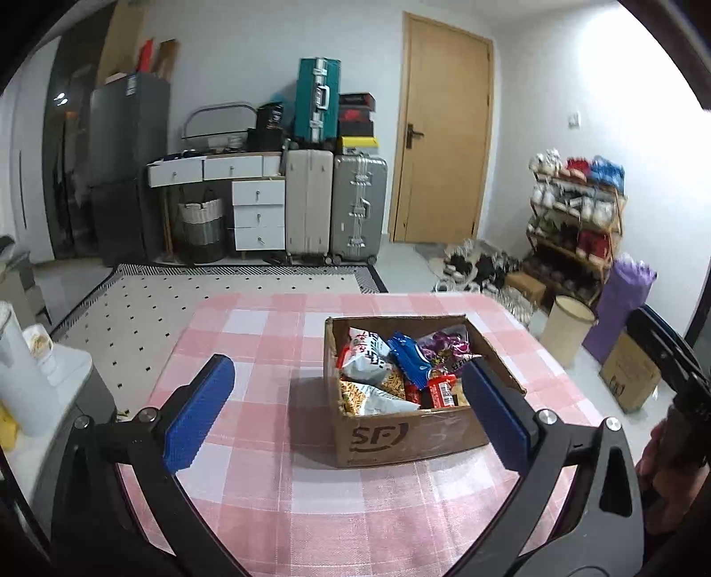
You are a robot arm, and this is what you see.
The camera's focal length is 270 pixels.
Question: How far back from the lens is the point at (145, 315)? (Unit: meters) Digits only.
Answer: 1.38

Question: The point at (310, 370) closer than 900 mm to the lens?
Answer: Yes.

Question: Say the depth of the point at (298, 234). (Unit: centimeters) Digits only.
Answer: 199

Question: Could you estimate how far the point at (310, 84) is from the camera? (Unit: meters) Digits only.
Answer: 1.62

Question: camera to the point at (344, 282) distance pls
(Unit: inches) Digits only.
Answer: 75

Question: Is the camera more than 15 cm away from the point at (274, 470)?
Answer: Yes.

